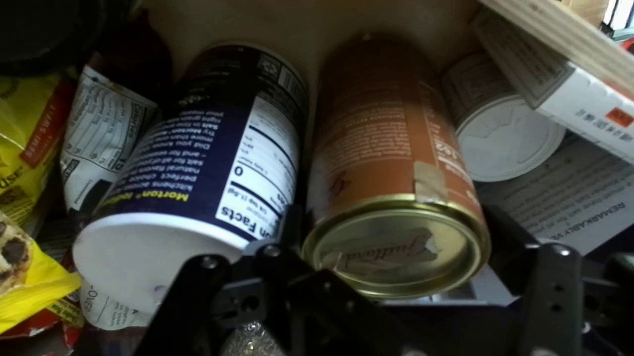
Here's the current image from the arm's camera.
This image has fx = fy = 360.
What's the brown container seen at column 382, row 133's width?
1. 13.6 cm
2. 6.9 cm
2
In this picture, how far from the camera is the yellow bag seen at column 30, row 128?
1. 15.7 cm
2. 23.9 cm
1
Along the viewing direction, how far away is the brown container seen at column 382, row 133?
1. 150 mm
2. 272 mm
1
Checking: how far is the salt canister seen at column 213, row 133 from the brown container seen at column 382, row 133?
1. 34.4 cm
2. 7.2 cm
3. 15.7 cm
2
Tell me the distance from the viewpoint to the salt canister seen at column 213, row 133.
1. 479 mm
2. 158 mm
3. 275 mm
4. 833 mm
2
